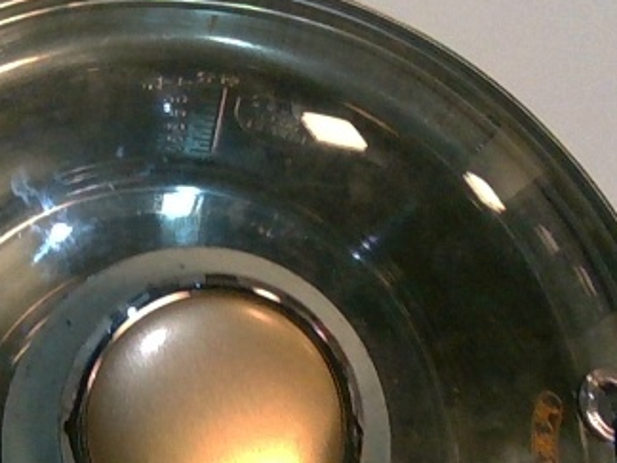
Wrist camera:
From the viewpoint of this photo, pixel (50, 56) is 7.1 inches away.
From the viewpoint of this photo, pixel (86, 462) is 3.9 inches away.
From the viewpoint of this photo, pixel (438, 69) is 7.8 inches away.
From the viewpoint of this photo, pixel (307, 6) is 7.7 inches away.
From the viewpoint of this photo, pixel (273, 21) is 7.6 inches away.
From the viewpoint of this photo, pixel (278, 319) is 4.1 inches away.
